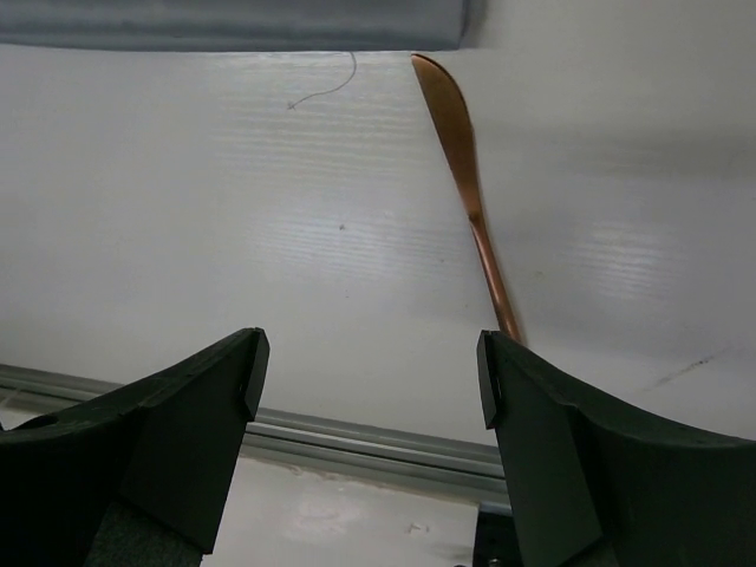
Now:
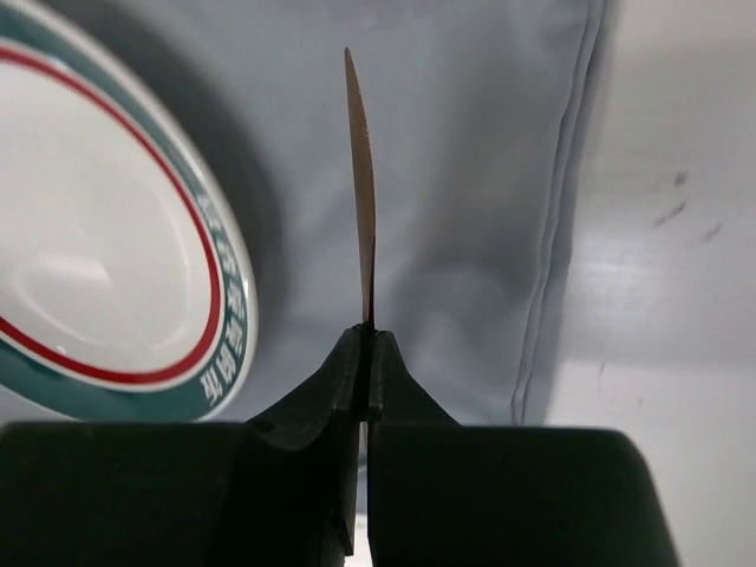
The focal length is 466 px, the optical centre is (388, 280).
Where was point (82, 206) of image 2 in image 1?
out of view
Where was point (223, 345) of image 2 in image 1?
out of view
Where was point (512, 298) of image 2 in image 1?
out of view
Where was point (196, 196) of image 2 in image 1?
out of view
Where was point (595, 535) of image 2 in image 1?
on the gripper
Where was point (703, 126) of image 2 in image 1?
out of view
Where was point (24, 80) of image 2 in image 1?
out of view
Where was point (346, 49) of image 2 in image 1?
out of view
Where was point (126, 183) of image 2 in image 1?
out of view
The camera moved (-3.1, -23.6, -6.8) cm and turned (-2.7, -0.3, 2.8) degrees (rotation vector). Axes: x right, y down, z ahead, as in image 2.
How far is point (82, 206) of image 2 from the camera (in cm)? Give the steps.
In image 1: out of view, so can't triangulate
Depth ≈ 19.1 cm
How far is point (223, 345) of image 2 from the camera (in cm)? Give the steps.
In image 1: out of view, so can't triangulate
Depth ≈ 20.0 cm
